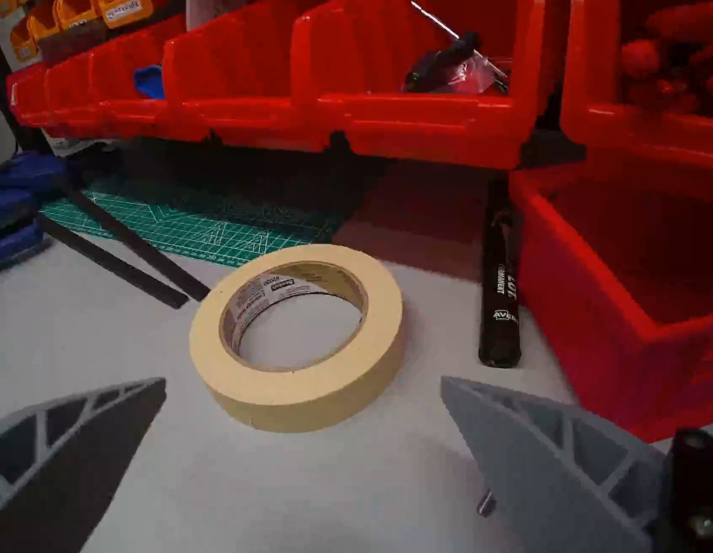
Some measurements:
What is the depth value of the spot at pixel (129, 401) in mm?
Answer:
86 millimeters
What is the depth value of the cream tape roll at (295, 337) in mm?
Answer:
236 millimeters
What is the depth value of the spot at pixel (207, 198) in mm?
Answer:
392 millimeters
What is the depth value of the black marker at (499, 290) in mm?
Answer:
218 millimeters
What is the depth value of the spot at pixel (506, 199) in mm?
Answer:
288 millimeters
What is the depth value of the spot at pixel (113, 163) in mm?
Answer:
516 millimeters
